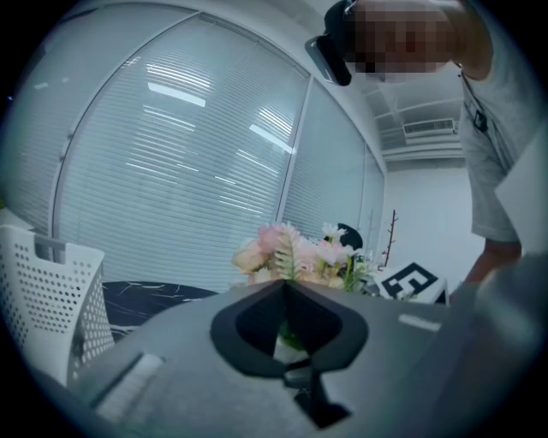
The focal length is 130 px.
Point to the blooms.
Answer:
[294, 256]

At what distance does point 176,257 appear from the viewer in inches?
18.31

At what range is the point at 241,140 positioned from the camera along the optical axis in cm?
58.0

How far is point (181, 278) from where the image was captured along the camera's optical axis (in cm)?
47.7

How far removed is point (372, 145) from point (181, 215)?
246.5 cm

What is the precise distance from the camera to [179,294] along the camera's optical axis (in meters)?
0.413

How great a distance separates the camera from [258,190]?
2.169ft

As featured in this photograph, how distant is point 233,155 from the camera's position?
56.6 cm

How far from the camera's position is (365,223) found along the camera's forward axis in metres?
1.552

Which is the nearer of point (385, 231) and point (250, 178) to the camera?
point (250, 178)

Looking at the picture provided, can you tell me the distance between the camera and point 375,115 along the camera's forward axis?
1781 millimetres

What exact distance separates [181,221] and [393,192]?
310.9cm

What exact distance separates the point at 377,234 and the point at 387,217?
1.434ft

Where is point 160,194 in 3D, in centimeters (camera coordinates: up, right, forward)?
(9.5, -47.3, 40.9)

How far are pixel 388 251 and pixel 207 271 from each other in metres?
2.623

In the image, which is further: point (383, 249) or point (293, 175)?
point (383, 249)

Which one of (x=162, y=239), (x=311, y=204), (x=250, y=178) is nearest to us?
(x=162, y=239)

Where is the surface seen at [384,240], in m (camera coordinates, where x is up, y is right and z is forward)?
(-0.430, 2.022, 2.014)
